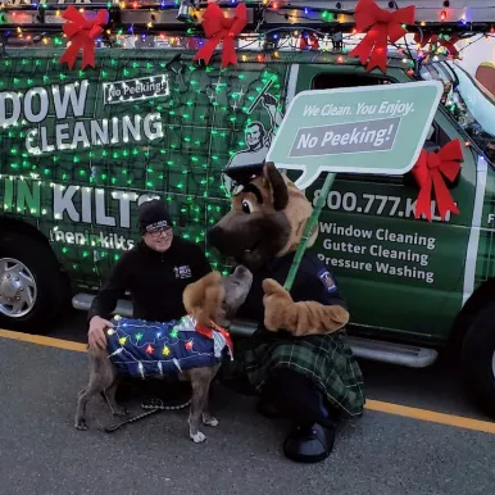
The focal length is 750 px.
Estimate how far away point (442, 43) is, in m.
4.510
